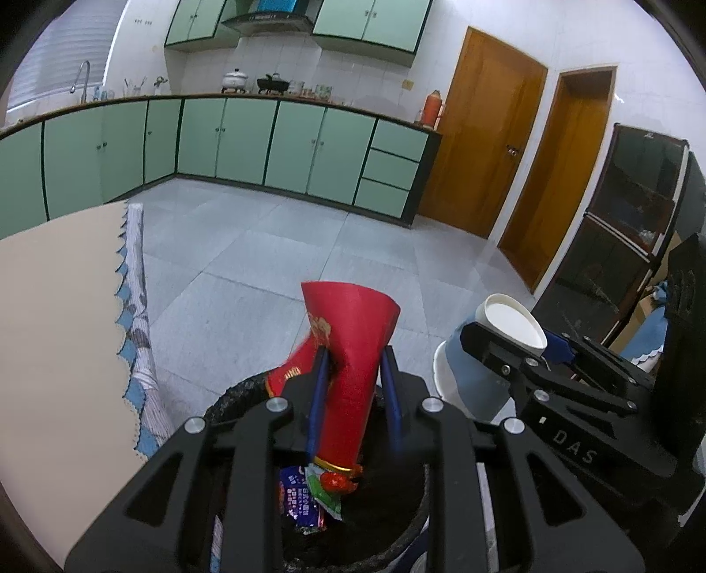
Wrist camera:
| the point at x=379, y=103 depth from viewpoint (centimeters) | 194.5 |
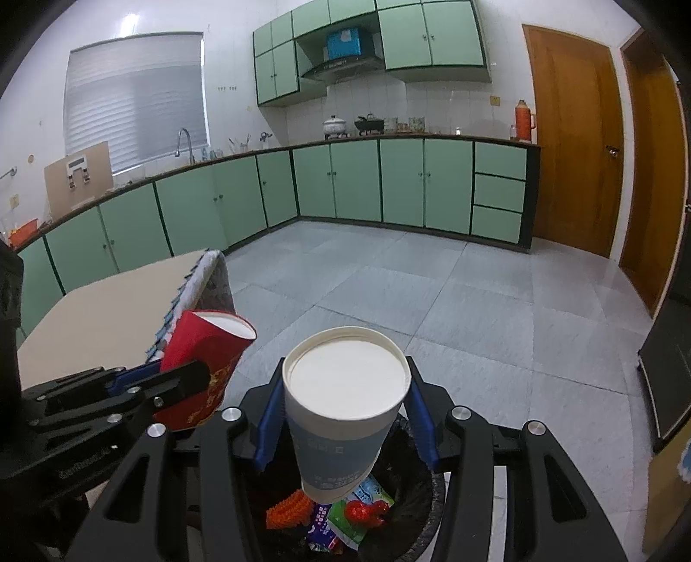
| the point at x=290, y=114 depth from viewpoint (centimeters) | 258.9 |
